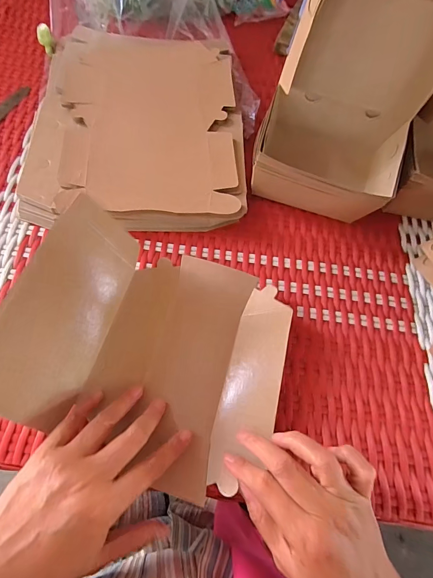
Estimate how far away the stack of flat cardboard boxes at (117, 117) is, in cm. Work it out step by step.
Edges: (18, 178), (245, 178)
Actual span ≈ 28.8 cm
Apparent span = 245 − 18 = 227 px
Focal length ≈ 330 px
Distance from the camera = focal length × actual span ÷ apparent span = 330 × 28.8 ÷ 227 = 41.9 cm
